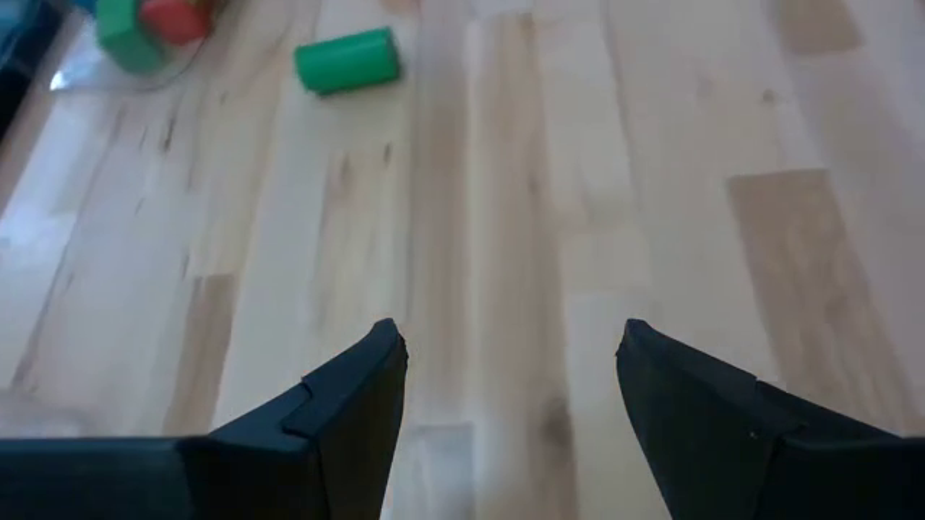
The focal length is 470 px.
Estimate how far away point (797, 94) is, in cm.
24.8
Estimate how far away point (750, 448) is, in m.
0.06
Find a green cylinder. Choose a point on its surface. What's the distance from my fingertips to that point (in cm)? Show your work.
Where the fingertips would meet: pixel (510, 346), depth ≈ 11.0 cm
Green cylinder: pixel (351, 62), depth ≈ 28.7 cm
Forward = object depth - fingertip depth = 28.7 - 11.0 = 17.7 cm
Right of the fingertips ≈ -8.1 cm
Down from the fingertips ≈ -14.4 cm
Straight-line distance = √(forward² + right² + down²) = √(17.7² + (-8.1)² + (-14.4)²) = 24.2 cm
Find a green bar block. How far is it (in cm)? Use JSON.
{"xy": [130, 45], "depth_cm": 33.2}
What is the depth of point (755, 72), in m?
0.26
